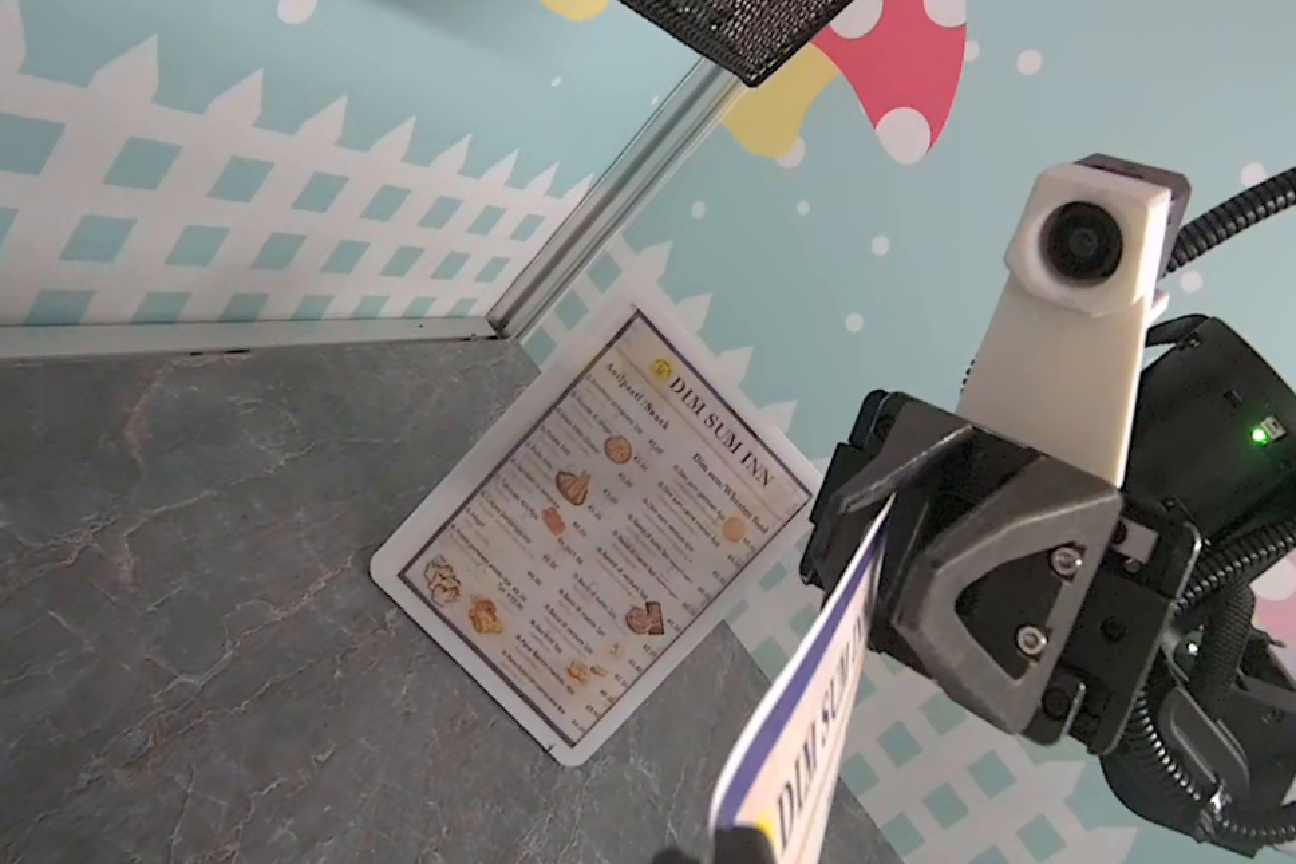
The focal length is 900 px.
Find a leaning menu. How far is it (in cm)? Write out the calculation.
Position in the image: (592, 535)
Edges: (464, 670), (727, 392)
Apparent size = sqrt((727 - 464)^2 + (670 - 392)^2) = 383 px
Physical size ≈ 21.4 cm
Depth = focal length * physical size / apparent size = 900 * 21.4 / 383 = 50.3 cm
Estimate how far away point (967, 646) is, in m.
0.21
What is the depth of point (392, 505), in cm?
56.9
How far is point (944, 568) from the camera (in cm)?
20.3
